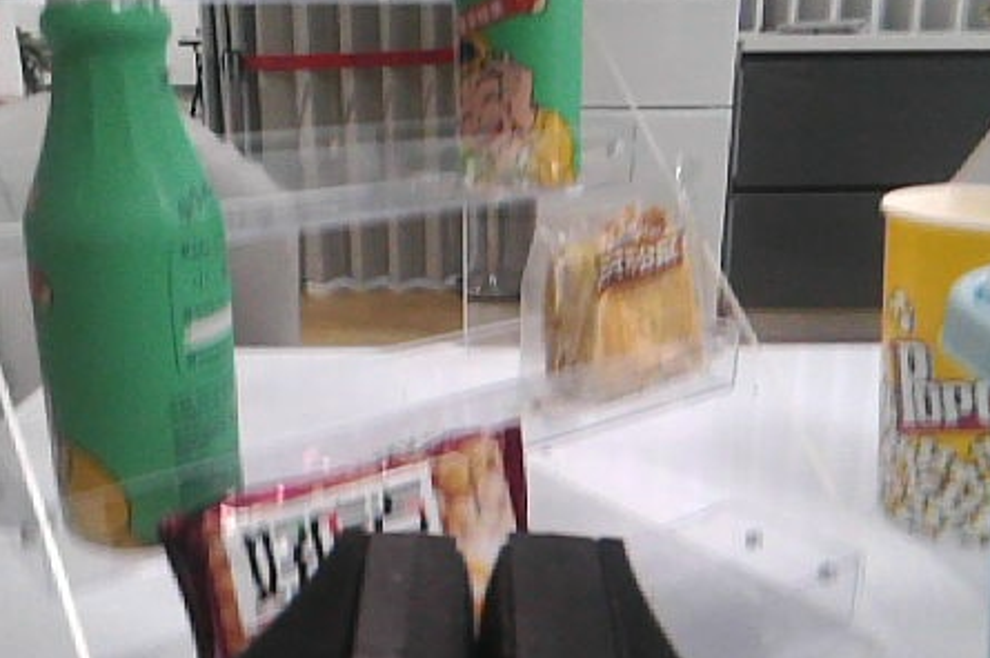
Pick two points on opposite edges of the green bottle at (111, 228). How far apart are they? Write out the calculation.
Actual size ≈ 6.4 cm
Endpoints: (22, 236), (224, 219)
Size in pixels = √((224 − 22)² + (236 − 219)²) = 203 px
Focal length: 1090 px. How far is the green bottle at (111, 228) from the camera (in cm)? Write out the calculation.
Distance = focal length × actual size ÷ size in pixels = 1090 × 6.4 ÷ 203 = 34.4 cm
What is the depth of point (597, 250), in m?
0.497
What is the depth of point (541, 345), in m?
0.519
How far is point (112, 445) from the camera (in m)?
0.370
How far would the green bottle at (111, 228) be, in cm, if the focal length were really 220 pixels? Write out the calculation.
Distance = focal length × actual size ÷ size in pixels = 220 × 6.4 ÷ 203 = 6.9 cm
